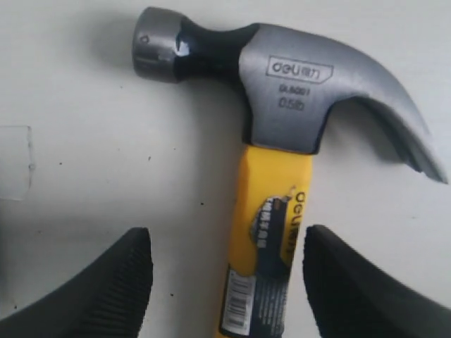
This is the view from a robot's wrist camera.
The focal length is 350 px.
Does reaching the hammer at (290,74) mean moving the hand left or right? Reply in plain English. Relative to my fingers, the hammer at (290,74) is on my right.
Tell me the along-axis distance from the gripper's tips to the hammer at (290,74). (Unit: m) Reply in plain English. The forward offset of the hammer at (290,74) from the gripper's fingertips along the gripper's pointing direction is 0.010 metres.
